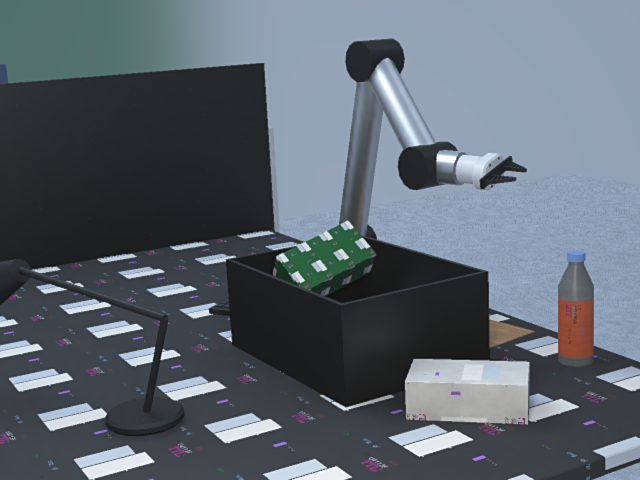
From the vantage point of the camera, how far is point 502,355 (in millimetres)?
1817

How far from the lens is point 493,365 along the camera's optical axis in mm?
1591

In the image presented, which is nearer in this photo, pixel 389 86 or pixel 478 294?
pixel 478 294

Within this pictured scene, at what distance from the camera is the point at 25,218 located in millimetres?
2597

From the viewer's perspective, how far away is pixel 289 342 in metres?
1.748

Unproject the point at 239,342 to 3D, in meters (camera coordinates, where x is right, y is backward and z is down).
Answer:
(-0.152, -1.922, 0.194)

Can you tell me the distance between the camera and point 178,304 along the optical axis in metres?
2.244

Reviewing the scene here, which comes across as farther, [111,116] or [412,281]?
[111,116]

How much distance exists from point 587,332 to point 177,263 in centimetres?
120.8

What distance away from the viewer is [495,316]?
2.041m

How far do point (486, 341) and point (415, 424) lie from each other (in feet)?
0.915

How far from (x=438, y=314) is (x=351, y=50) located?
0.648 metres

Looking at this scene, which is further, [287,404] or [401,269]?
[401,269]

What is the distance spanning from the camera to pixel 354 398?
162.5 cm

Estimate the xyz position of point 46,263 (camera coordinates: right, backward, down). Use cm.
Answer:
(-71.1, -264.4, 6.1)

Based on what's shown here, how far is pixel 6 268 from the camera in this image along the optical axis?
5.513 feet

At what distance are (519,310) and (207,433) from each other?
3.196m
